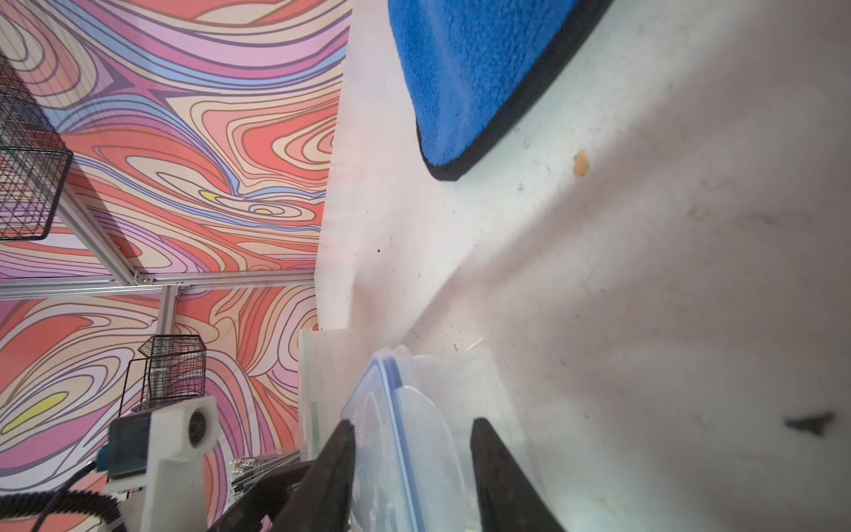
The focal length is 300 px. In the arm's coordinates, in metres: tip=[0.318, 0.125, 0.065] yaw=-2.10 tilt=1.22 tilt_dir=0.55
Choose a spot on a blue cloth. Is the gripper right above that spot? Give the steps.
Blue cloth: at (471, 45)
Where the gripper would land: (545, 406)
Offset right in the image ≈ -0.006 m
Offset up in the image ≈ 0.126 m
Image right, in the arm's axes = (cos(yaw), sin(yaw)) = (cos(-2.10), sin(-2.10)) = (-0.505, -0.863)
Image up, in the arm's axes = (-sin(yaw), cos(yaw)) = (0.863, -0.505)
Move = offset right · image right + offset up · image up = -0.006 · (-0.505, -0.863) + 0.126 · (0.863, -0.505) = (0.112, -0.058) m
Target = tip + move = (0.318, 0.125) + (0.112, -0.058) = (0.430, 0.067) m
Distance to move = √(0.112² + (-0.058)²) = 0.126 m
Lined up (within 0.02 m)? 0.126 ≥ 0.02, so no
